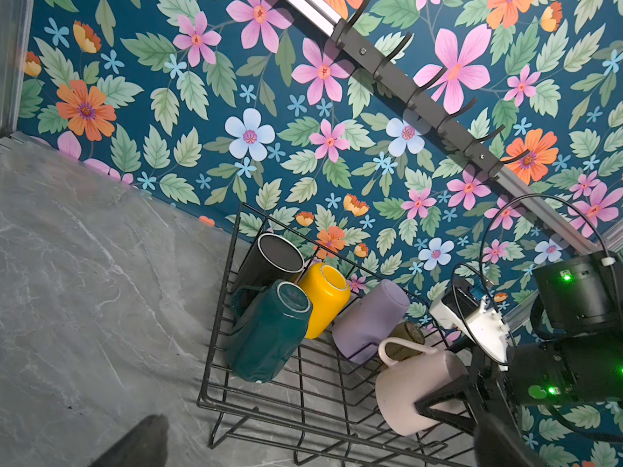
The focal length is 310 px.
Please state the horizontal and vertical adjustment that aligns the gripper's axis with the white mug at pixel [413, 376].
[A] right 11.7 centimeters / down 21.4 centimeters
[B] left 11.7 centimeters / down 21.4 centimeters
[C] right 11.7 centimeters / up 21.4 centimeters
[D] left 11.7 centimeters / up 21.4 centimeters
[A]

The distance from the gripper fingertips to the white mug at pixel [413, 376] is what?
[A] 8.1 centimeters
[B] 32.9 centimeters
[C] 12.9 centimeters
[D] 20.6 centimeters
[B]

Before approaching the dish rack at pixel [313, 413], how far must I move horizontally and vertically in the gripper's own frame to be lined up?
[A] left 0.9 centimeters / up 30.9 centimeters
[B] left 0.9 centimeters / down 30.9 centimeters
[B]

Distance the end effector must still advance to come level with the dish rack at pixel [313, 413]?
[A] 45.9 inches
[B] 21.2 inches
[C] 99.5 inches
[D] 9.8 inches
[D]

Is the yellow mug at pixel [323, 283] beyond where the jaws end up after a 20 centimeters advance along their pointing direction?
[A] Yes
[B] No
[A]

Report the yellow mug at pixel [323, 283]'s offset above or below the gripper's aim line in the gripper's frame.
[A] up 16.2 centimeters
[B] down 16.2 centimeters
[B]

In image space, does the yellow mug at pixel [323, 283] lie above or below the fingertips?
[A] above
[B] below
[A]

